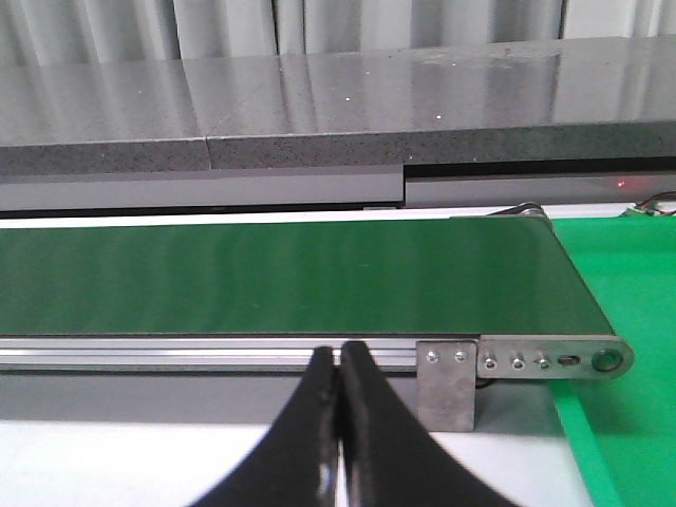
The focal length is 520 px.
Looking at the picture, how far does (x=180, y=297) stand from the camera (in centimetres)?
35.5

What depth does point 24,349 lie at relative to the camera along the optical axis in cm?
33.5

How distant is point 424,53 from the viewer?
98.8 centimetres

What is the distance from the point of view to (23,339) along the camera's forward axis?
33.2 cm

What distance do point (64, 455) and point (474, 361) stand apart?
267 mm

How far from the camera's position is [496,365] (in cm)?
29.4

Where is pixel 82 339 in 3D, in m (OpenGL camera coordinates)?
(-0.163, -0.061, -0.327)

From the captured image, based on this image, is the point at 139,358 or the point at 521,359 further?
the point at 139,358

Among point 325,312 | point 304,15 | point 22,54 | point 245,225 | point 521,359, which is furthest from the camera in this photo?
point 22,54

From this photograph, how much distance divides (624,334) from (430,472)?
0.379 metres

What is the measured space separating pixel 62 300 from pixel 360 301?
20.8 cm

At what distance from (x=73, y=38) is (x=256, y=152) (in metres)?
0.759

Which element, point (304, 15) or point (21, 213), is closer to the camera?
point (21, 213)

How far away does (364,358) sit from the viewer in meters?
0.105

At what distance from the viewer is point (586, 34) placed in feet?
3.342

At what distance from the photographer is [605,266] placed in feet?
1.534

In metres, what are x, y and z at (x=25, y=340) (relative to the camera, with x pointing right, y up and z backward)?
(-0.201, -0.062, -0.332)

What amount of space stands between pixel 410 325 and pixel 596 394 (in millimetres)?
136

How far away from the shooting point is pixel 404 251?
0.385 meters

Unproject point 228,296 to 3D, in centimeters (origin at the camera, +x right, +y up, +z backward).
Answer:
(-7.7, -3.6, -35.2)

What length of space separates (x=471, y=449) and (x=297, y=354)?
0.393 feet

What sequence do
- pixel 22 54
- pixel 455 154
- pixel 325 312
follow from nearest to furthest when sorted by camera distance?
pixel 325 312
pixel 455 154
pixel 22 54

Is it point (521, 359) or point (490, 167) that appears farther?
point (490, 167)
